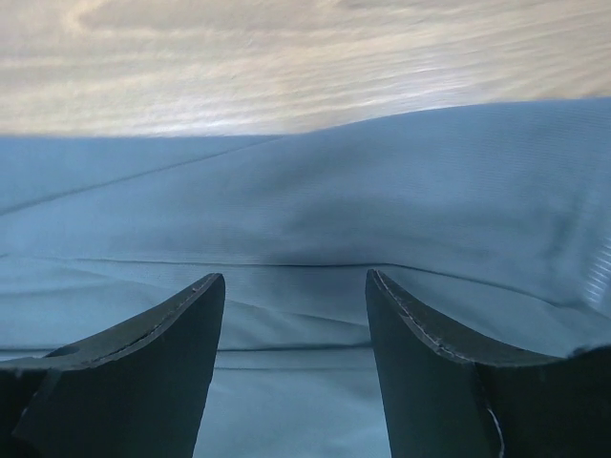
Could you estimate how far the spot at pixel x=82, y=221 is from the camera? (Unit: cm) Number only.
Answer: 20.6
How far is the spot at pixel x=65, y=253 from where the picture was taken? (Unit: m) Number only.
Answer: 0.211
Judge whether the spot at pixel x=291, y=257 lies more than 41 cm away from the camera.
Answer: no
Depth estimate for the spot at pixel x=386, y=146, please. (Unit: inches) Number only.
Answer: 7.1
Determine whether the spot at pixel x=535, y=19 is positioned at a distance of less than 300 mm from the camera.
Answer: yes
